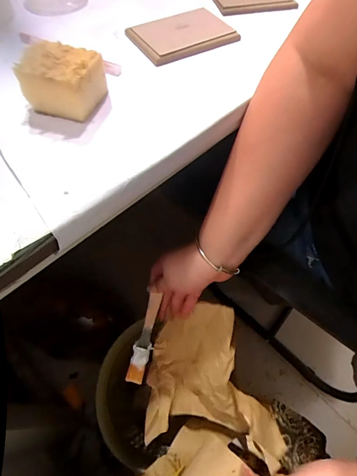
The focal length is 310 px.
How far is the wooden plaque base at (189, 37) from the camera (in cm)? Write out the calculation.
Edge pixels: (125, 30), (240, 39)
True span ≈ 14.9 cm
Apparent span = √((240 − 125)² + (39 − 30)²) = 115 px
Distance from the camera = focal length × true span / apparent span = 310 × 14.9 / 115 = 40.2 cm
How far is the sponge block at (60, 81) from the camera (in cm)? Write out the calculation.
Edge pixels: (16, 77), (106, 77)
True span ≈ 8.5 cm
Apparent span = 106 − 16 = 90 px
Distance from the camera = focal length × true span / apparent span = 310 × 8.5 / 90 = 29.3 cm
